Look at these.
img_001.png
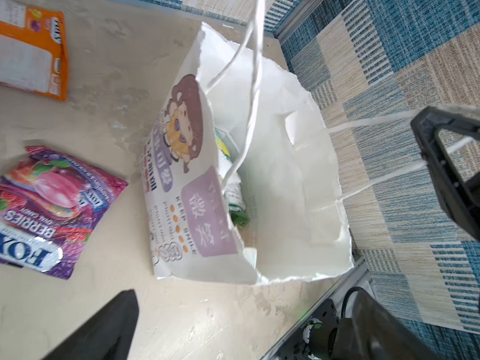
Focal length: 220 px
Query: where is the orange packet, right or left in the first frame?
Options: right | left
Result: left
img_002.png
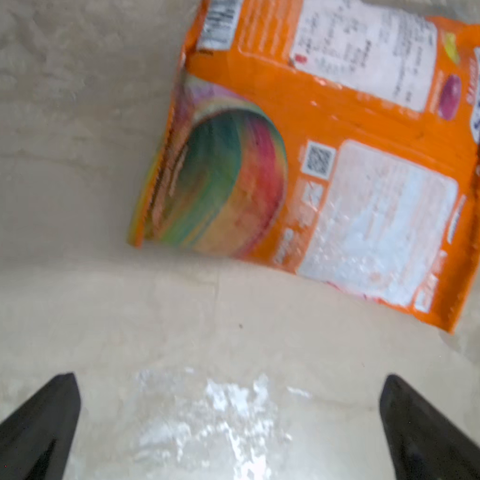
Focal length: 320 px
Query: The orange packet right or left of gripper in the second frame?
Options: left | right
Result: right
